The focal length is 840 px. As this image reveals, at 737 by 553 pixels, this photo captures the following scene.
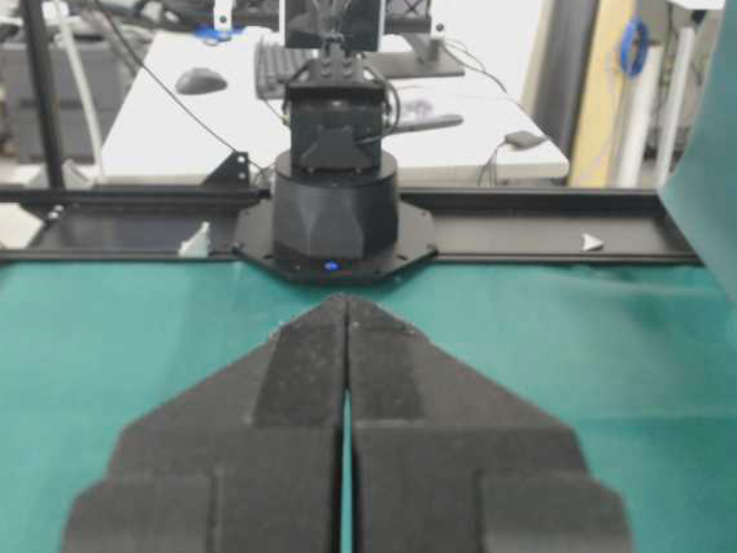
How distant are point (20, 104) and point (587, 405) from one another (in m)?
2.996

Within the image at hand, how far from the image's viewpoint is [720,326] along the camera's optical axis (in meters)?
0.731

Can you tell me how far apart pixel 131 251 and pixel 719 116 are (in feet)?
1.778

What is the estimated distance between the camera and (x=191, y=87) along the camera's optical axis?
4.340ft

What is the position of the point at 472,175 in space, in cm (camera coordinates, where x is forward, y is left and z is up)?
(111.5, -13.7, 13.2)

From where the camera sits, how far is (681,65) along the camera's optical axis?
7.713 ft

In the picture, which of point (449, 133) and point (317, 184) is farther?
point (449, 133)

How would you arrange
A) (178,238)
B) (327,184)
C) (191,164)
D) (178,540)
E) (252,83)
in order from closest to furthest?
(178,540) → (327,184) → (178,238) → (191,164) → (252,83)

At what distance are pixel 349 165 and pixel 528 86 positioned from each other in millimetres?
1634

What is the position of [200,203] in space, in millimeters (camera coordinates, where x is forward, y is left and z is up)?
(918, 183, 80)

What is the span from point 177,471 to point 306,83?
66.4 centimetres

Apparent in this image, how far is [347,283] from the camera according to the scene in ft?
2.510

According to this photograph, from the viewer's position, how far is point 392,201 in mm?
790

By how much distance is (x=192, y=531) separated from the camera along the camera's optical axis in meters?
0.078

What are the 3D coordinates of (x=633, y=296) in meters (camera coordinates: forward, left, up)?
(0.771, -0.241, -0.018)

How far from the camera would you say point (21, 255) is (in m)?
0.795

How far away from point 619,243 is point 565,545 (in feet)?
2.726

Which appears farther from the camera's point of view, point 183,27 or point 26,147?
point 26,147

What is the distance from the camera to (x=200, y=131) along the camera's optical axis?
46.27 inches

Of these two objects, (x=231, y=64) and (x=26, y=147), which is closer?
(x=231, y=64)

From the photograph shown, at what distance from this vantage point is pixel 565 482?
8.3 centimetres

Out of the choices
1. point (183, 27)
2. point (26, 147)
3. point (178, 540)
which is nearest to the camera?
point (178, 540)

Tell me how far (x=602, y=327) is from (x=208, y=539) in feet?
2.232
